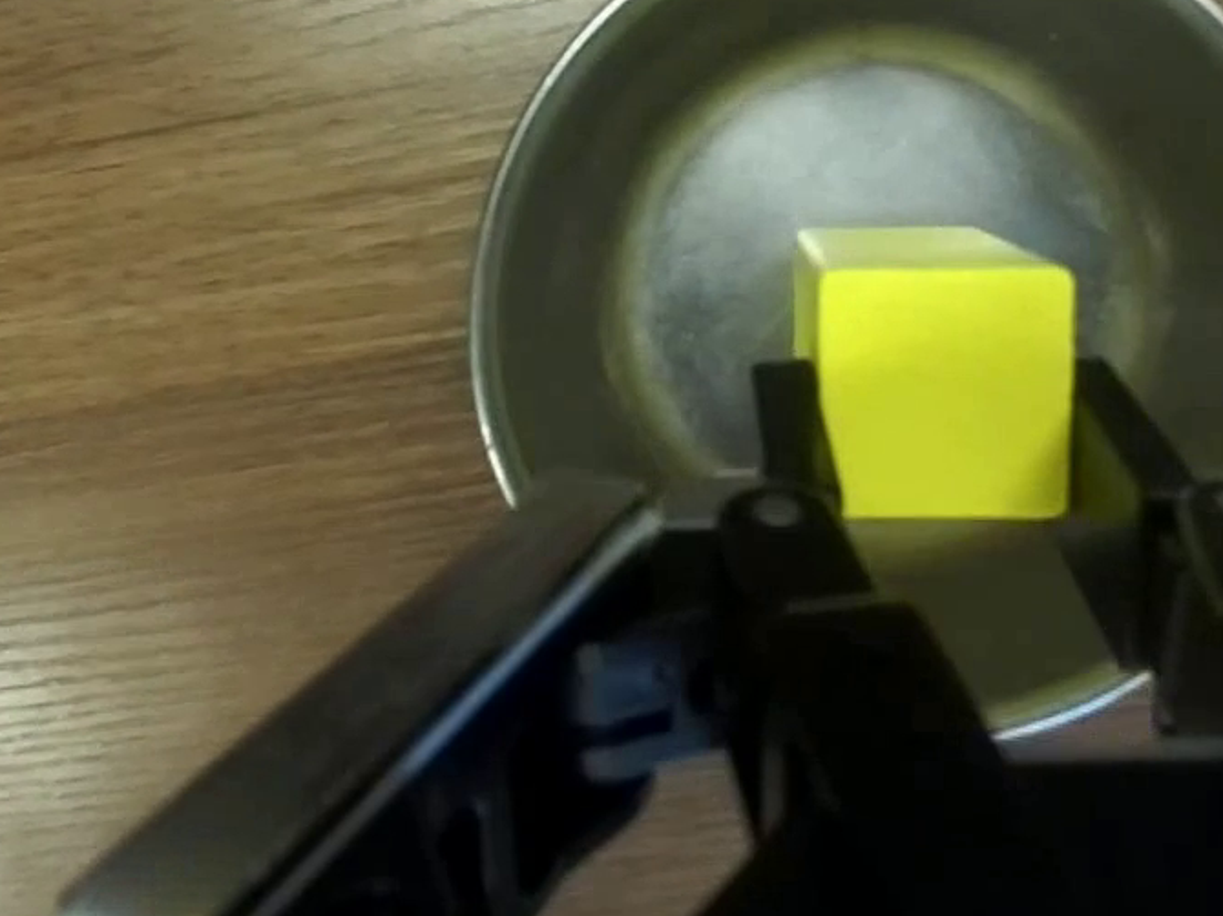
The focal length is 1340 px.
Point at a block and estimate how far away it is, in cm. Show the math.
Position in the image: (933, 311)
Edge pixels: (818, 374), (1072, 374)
Apparent size = 1072 − 818 = 254 px
Real size ≈ 3.0 cm
Distance from the camera = focal length × real size / apparent size = 1340 × 3.0 / 254 = 15.8 cm
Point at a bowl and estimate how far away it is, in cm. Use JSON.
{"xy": [908, 55], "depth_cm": 22.5}
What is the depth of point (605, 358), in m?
0.23
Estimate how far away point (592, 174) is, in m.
0.22
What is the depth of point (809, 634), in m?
0.10
